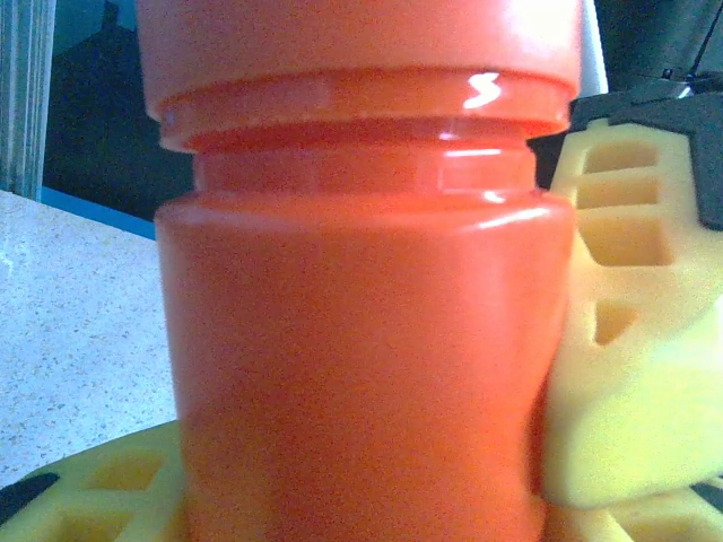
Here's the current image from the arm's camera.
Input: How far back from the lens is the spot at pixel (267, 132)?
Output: Roughly 4.5 centimetres.
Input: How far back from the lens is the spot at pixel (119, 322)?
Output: Roughly 42.5 centimetres.
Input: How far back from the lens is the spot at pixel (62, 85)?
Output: Roughly 56.0 centimetres.
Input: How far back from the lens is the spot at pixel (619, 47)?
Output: Roughly 15.0 centimetres.
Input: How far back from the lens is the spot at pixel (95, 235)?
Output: Roughly 54.2 centimetres.
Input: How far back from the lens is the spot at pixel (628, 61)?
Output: Roughly 14.9 centimetres.
